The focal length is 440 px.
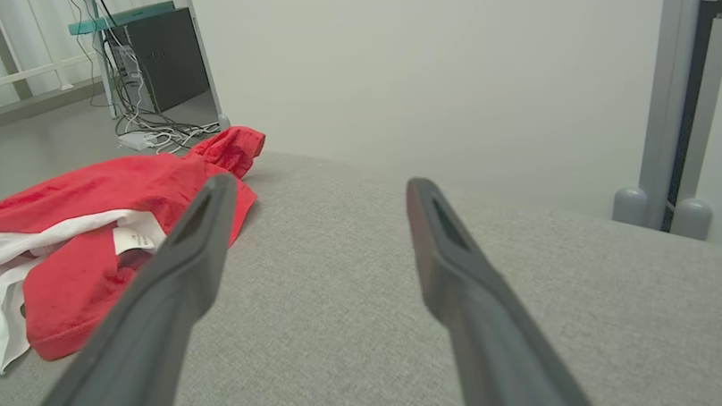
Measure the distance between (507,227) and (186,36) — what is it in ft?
6.956

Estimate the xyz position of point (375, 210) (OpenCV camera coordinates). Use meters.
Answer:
(0.015, 0.007, 0.441)

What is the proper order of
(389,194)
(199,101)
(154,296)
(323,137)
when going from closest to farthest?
(154,296) < (389,194) < (323,137) < (199,101)

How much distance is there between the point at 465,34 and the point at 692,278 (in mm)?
481

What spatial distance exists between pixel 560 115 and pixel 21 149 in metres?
2.495

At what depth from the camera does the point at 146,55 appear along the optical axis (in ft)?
6.158

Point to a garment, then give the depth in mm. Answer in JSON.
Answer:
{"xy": [87, 233], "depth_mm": 344}

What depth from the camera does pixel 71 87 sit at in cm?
247.7

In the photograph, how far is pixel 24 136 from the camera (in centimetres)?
227.7

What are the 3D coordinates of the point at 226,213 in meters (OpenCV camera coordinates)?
(-0.030, 0.002, 0.098)

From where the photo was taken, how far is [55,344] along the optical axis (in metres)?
0.303

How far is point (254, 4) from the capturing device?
0.928 metres

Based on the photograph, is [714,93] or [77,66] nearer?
[714,93]

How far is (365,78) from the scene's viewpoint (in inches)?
32.99

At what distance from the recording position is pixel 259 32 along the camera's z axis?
963 millimetres

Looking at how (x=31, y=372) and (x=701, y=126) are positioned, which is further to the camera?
(x=701, y=126)

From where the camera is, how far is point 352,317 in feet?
1.008

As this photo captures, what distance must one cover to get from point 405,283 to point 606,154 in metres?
0.457
